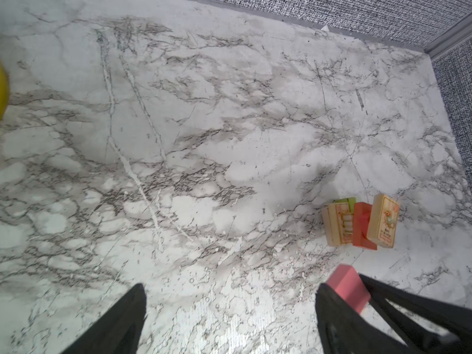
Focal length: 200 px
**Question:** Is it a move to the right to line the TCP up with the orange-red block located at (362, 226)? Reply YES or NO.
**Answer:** YES

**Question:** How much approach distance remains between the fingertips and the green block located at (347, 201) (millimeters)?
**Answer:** roughly 211mm

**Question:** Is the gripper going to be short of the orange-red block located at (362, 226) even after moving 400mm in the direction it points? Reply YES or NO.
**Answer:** NO

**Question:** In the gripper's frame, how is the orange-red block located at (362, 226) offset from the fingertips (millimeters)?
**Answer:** right: 187mm, down: 89mm, forward: 157mm

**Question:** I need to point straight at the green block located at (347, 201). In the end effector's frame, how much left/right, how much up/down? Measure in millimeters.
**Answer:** right: 195mm, down: 83mm

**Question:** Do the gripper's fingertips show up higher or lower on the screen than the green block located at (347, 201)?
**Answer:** lower

